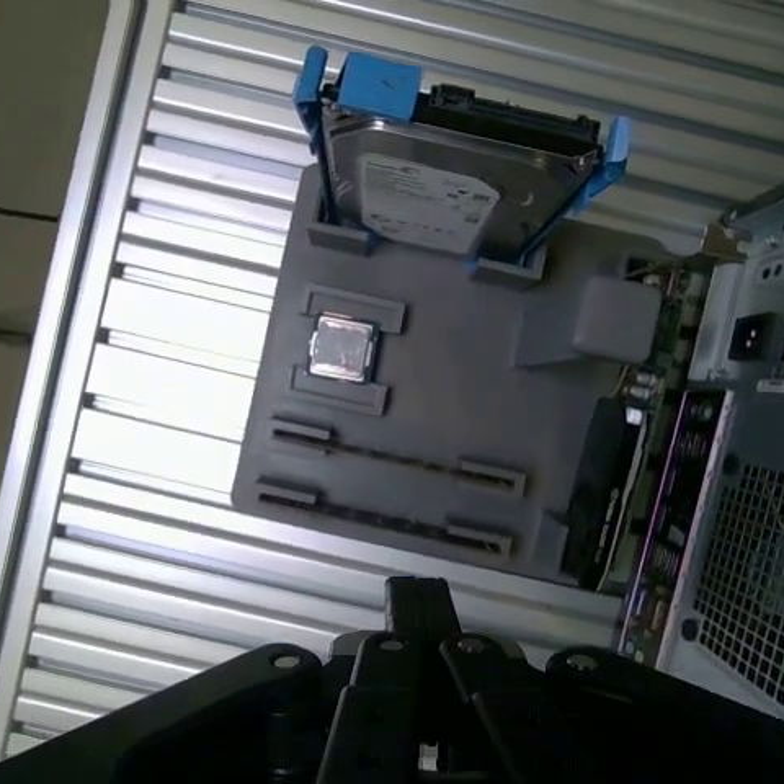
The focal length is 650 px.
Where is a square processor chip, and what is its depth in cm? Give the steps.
Position in the image: (343, 342)
Edge pixels: (311, 342), (374, 354)
Span in pixels = sqrt((374 - 311)**2 + (354 - 342)**2) = 64 px
Physical span ~ 3.5 cm
Depth = focal length * physical span / span in pixels = 650 * 3.5 / 64 = 35.5 cm
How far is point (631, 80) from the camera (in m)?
0.375
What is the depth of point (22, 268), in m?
1.145
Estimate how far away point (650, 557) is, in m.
0.361
